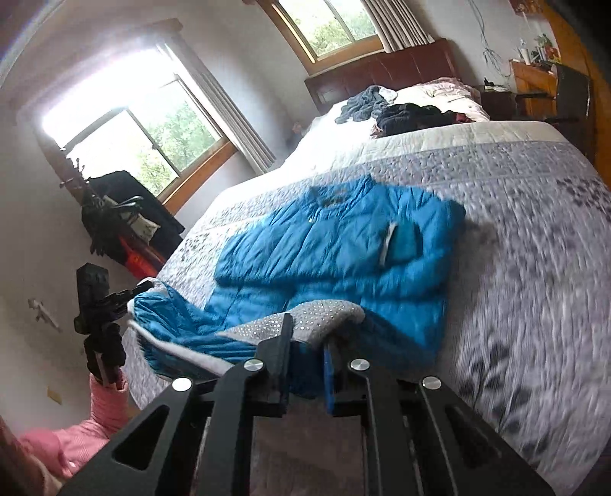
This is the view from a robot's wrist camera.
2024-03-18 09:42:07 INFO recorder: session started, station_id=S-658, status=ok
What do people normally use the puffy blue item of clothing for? It is worn to keep the upper body warm in cold weather.
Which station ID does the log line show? S-658
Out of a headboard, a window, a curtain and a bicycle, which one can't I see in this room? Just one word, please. Bicycle
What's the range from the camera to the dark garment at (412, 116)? about 0.679 metres
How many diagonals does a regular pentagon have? Five diagonals
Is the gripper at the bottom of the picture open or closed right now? Partly open
